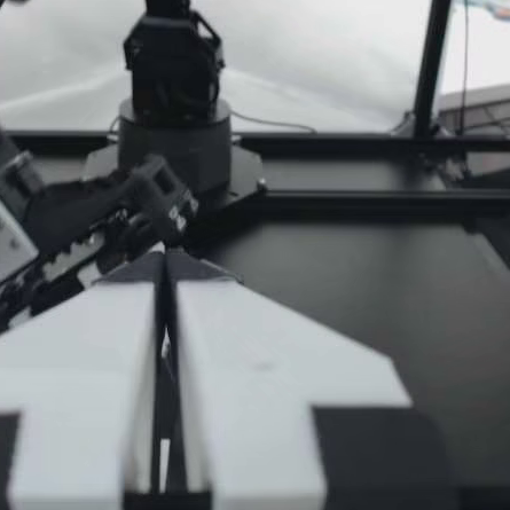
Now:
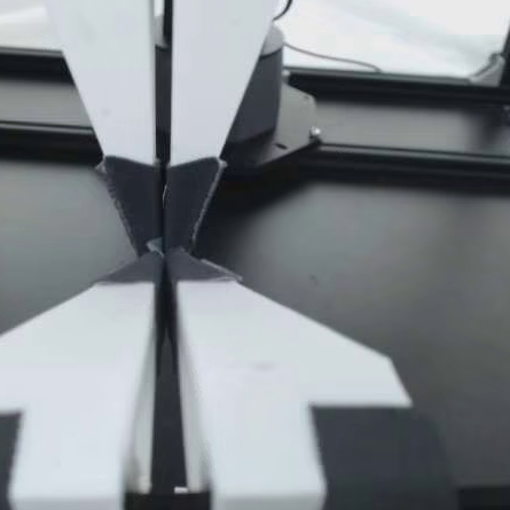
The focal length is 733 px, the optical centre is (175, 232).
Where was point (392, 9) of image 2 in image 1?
[321, 81]
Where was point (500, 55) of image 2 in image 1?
[411, 113]
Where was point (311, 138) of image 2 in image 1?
[258, 186]
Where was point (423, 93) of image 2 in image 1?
[351, 147]
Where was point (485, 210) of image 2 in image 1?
[401, 233]
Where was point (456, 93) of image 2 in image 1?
[378, 145]
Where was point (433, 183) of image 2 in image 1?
[360, 216]
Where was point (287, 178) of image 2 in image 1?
[242, 220]
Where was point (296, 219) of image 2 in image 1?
[250, 250]
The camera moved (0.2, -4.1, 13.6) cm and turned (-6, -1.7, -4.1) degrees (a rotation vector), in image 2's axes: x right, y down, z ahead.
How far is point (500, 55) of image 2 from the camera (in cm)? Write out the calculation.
Same point in image 1: (411, 113)
Lens distortion: small
Without the rotation = (411, 113) rotated by (6, 1.7, 4.1) degrees = (452, 50)
Shift in x = 452 - 500 = -48 px
Pixels from centre = 452 - 175 = 277 px
Depth = (focal length · move right - pixels from centre · move ahead) / shift = (733 · 0.2 - 277 · 13.6) / (-48) = (146.6 - 3767.2) / (-48) = -3620.6 / (-48) = 75.4 cm
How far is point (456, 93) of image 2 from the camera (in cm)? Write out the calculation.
Same point in image 1: (378, 145)
Lens distortion: small
Without the rotation = (378, 145) rotated by (6, 1.7, 4.1) degrees = (414, 81)
Shift in x = 414 - 456 = -42 px
Pixels from centre = 414 - 175 = 239 px
Depth = (focal length · move right - pixels from centre · move ahead) / shift = (733 · 0.2 - 239 · 13.6) / (-42) = (146.6 - 3250.4) / (-42) = -3103.8 / (-42) = 73.9 cm
